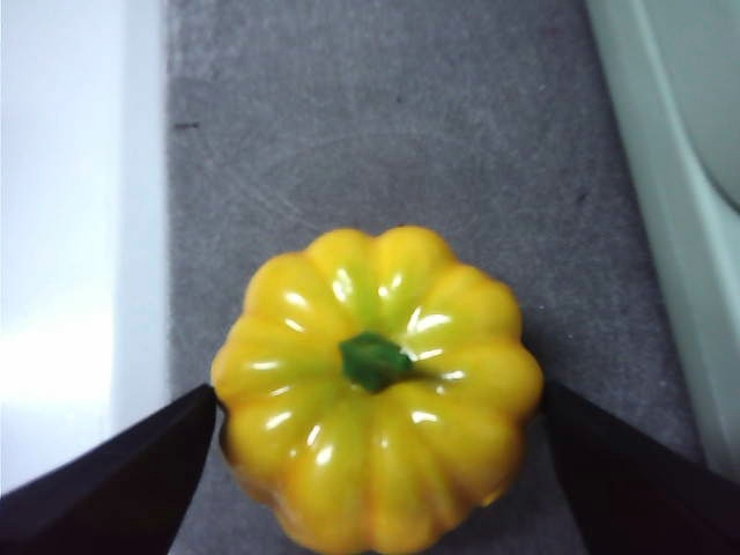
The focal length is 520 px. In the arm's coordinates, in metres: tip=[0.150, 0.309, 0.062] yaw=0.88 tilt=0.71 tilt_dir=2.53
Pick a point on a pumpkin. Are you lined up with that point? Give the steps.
Pumpkin: pixel (376, 383)
Spot straight below the gripper: (383, 401)
Error right in the image ≈ -0.001 m
Error up in the image ≈ 0.001 m
Image right, in the arm's axes = (cos(yaw), sin(yaw)) = (cos(0.88), sin(0.88)) = (0.637, 0.771)
Image up, in the arm's axes = (-sin(yaw), cos(yaw)) = (-0.771, 0.637)
Move = error right · image right + error up · image up = -0.001 · (0.637, 0.771) + 0.001 · (-0.771, 0.637) = (-0.001, 0.000) m
New position = tip + move = (0.150, 0.309) + (-0.001, 0.000) = (0.149, 0.309) m
Distance to move = √((-0.001)² + 0.000²) = 0.001 m
Lined up (within 0.02 m)? 0.001 < 0.02, so yes
